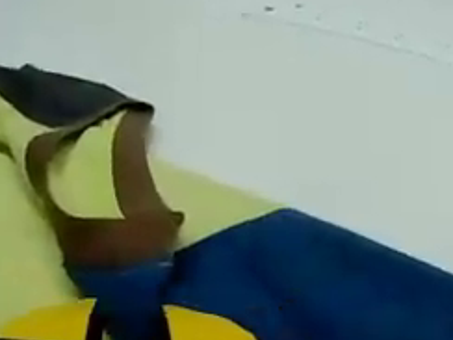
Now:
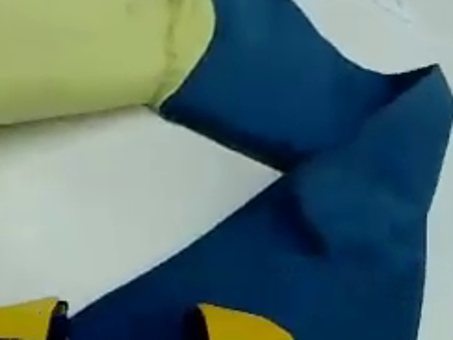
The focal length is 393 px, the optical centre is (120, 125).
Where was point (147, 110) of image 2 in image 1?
hidden
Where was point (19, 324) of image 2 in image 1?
on the gripper
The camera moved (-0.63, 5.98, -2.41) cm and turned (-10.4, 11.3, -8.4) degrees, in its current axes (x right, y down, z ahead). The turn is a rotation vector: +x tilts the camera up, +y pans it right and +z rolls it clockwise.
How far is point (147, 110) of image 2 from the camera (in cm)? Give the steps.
Match in image 1: hidden, so can't triangulate
Depth by eye ≈ 18.5 cm
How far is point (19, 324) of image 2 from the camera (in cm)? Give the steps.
Match in image 1: it moves with the camera, so can't triangulate
Depth by eye ≈ 8.9 cm
